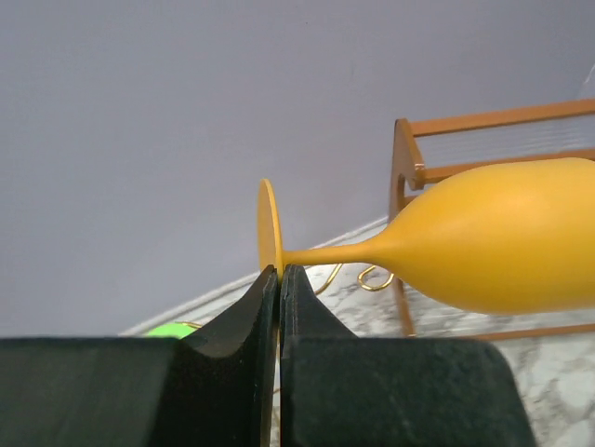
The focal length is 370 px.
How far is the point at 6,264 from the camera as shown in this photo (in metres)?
0.473

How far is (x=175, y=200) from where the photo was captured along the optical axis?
0.523 m

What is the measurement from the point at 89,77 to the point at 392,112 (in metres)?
0.420

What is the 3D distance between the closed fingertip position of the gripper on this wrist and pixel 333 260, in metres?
0.025

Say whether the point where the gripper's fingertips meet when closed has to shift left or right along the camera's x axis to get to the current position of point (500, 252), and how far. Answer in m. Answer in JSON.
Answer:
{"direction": "right", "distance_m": 0.087}

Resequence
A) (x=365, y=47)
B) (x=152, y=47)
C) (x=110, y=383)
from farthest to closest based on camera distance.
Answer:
(x=365, y=47) → (x=152, y=47) → (x=110, y=383)

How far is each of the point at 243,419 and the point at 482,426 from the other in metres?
0.042

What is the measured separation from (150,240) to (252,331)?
51.9cm

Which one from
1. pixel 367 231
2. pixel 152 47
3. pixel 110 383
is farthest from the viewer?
pixel 367 231

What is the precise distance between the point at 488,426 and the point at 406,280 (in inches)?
5.66

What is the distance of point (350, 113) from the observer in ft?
1.792

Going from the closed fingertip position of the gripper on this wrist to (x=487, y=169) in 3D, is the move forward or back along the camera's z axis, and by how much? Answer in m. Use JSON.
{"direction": "forward", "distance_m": 0.020}

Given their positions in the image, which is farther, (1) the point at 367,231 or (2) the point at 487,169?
(1) the point at 367,231

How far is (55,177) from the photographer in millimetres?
426

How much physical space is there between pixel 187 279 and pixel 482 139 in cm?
51.0

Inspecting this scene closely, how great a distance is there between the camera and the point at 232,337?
0.077 m

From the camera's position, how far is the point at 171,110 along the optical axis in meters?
0.434

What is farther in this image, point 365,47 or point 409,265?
point 365,47

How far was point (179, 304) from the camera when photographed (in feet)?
2.222

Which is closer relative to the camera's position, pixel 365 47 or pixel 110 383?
pixel 110 383

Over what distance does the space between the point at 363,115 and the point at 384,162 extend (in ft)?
0.394

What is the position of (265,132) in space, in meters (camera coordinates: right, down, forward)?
(-0.050, -0.134, 0.510)

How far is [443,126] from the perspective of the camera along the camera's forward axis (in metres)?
0.448

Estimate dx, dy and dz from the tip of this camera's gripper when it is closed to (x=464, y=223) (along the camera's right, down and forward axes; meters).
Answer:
(0.075, -0.020, 0.002)

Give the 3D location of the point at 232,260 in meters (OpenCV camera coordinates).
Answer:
(-0.123, 0.057, 0.660)

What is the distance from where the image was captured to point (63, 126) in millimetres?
394

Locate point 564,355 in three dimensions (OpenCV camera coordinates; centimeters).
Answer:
(39.0, 18.7, 53.3)
